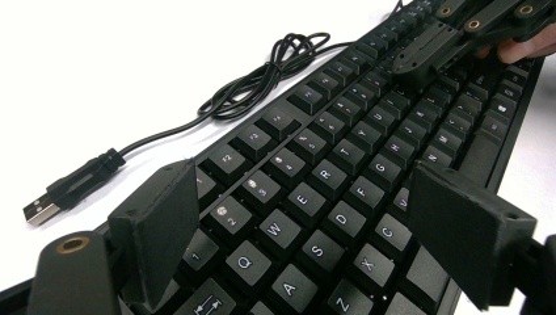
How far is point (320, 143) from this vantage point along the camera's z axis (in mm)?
150

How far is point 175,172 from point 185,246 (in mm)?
24

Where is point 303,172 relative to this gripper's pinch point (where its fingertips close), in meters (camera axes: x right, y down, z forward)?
(0.003, 0.000, 0.027)

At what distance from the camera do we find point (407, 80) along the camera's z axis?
0.183m

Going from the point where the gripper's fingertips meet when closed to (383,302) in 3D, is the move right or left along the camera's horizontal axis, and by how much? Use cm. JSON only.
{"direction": "right", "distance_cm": 3.2}

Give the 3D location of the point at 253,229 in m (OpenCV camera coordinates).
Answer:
(-0.010, 0.031, 0.123)

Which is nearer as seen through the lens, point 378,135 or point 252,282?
point 252,282

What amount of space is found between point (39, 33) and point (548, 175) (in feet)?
1.230

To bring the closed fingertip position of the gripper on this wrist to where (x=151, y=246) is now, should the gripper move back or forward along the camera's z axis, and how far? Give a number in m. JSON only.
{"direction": "back", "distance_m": 0.047}

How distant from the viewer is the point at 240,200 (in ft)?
0.428

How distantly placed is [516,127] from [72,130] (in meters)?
0.278

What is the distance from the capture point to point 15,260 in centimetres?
11.8

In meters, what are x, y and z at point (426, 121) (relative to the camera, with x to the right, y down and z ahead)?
(0.091, -0.022, 0.173)

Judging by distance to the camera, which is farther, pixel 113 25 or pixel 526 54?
pixel 113 25

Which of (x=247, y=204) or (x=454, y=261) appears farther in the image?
(x=247, y=204)

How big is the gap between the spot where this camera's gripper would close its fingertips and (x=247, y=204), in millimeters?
31

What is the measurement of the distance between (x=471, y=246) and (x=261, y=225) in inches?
2.94

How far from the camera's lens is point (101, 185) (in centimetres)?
14.5

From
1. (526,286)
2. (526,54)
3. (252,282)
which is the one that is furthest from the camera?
(526,54)

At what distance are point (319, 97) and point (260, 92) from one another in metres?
0.042

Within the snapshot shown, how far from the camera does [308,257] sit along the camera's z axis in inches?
4.52

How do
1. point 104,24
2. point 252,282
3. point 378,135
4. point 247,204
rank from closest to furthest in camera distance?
point 252,282, point 247,204, point 378,135, point 104,24

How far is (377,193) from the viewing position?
137mm

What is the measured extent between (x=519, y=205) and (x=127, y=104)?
24.6 centimetres

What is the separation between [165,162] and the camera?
158mm

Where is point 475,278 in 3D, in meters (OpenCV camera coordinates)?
(0.048, 0.029, 0.068)

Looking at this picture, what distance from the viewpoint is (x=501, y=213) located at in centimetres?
6.1
